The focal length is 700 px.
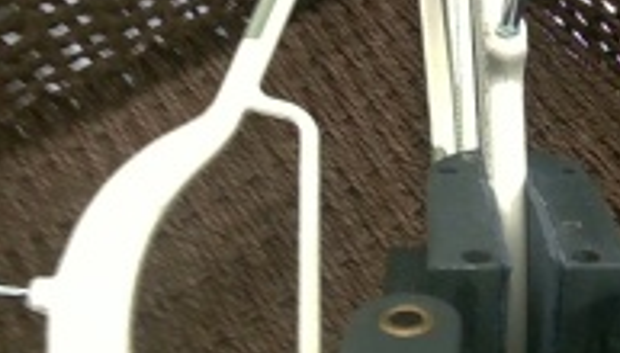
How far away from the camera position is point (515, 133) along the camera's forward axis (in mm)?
100

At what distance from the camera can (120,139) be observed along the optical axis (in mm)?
308

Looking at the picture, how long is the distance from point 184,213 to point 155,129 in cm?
4.4

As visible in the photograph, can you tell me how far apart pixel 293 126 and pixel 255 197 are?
0.04 m

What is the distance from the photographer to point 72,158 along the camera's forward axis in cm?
30.7

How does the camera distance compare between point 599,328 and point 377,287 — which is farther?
point 377,287

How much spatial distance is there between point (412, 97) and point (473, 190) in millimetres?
203

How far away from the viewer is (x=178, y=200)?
0.29m

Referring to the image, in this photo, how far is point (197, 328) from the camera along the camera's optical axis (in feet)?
0.85

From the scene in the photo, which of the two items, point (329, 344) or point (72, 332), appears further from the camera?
point (329, 344)

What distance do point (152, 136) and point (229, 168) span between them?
0.125ft

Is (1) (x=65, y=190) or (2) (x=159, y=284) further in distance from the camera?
(1) (x=65, y=190)

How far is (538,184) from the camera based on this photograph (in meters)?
0.10

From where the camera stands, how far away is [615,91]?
0.913 ft

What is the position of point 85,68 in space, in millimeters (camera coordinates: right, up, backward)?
(-93, 46, -319)

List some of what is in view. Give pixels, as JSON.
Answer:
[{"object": "white hanger", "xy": [502, 97]}]

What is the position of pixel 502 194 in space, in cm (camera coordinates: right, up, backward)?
(2.8, -0.3, -9.9)

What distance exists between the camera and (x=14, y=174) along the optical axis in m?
0.31
